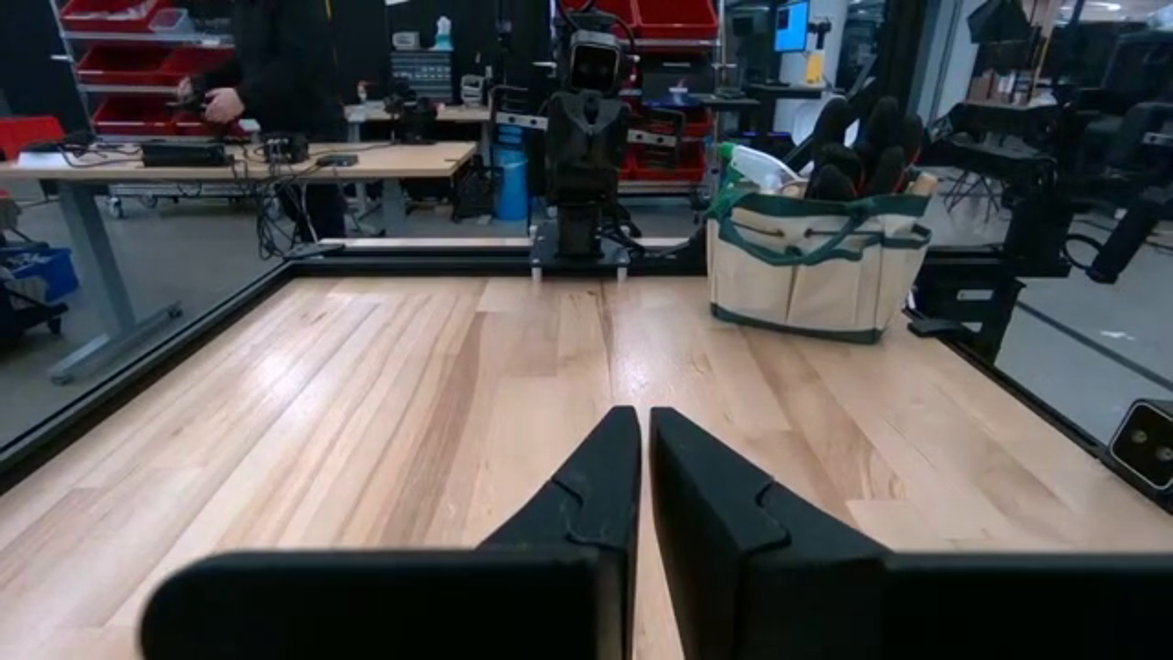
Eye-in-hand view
What would the bag measure tip to tip?
194mm
